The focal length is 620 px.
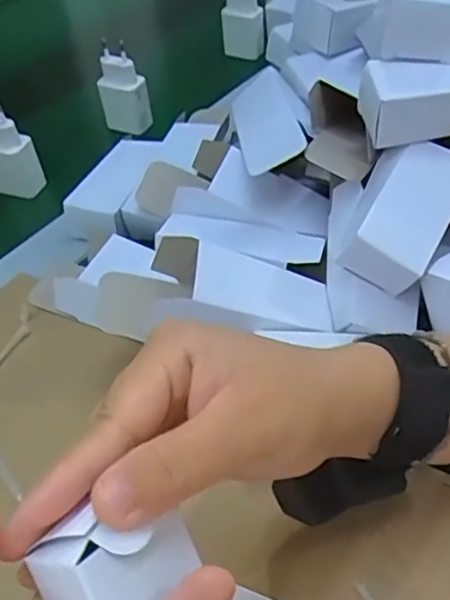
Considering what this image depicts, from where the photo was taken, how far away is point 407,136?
37.2 centimetres

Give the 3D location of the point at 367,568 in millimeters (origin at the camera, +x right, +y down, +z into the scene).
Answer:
(70, 132, 293)

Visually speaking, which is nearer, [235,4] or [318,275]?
[318,275]

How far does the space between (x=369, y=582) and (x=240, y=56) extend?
0.590 meters

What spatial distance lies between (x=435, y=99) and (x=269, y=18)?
39.8 centimetres

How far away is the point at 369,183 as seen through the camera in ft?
1.310

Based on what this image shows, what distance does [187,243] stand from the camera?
0.369 m

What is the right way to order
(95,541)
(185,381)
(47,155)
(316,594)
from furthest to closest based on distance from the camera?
(47,155)
(316,594)
(185,381)
(95,541)

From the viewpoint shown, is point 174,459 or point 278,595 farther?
point 278,595

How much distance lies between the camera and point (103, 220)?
461 millimetres

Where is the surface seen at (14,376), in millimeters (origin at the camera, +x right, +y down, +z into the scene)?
(-131, 48, 392)

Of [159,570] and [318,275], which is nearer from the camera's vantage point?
[159,570]

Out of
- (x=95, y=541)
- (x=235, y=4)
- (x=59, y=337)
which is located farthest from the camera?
(x=235, y=4)

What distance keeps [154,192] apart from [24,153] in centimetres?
14.1

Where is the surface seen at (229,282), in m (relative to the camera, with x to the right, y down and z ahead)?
(0.003, -0.010, 0.360)

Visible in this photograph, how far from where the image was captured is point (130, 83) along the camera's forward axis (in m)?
0.586

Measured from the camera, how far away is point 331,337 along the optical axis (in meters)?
0.360

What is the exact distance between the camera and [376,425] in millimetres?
238

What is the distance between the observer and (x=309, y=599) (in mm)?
286

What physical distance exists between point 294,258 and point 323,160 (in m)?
0.063

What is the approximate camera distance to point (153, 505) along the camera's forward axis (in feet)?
0.581

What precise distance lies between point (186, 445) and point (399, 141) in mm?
262

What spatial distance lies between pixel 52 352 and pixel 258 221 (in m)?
0.160
